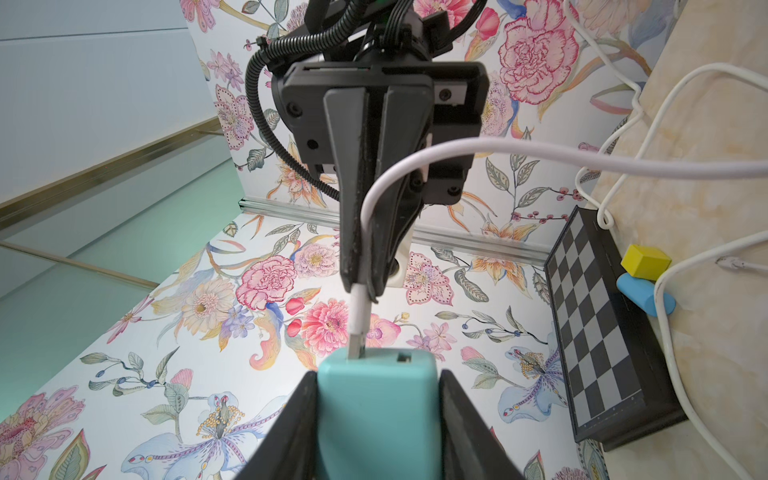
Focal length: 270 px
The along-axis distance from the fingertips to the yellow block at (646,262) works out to 0.21 m.
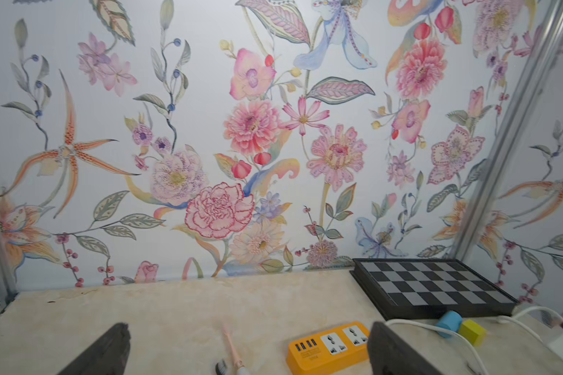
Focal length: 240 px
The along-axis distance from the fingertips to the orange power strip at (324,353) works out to 0.18 m.
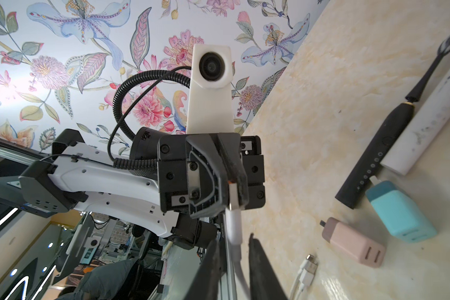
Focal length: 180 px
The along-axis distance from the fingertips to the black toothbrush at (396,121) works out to 0.14 m.
